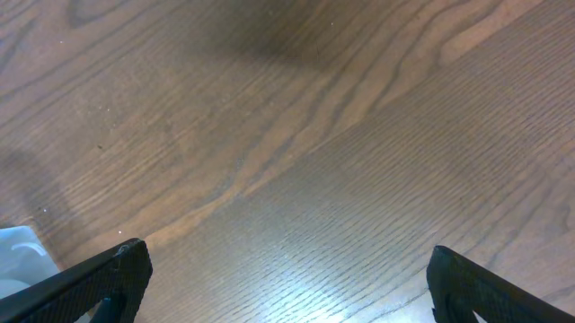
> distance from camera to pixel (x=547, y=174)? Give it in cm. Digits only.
25.8
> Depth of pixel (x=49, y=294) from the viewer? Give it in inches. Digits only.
2.4
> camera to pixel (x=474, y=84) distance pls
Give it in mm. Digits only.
266
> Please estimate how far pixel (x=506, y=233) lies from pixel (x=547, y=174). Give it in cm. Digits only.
6.4
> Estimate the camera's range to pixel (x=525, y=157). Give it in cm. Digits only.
26.0
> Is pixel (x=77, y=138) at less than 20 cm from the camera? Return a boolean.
false
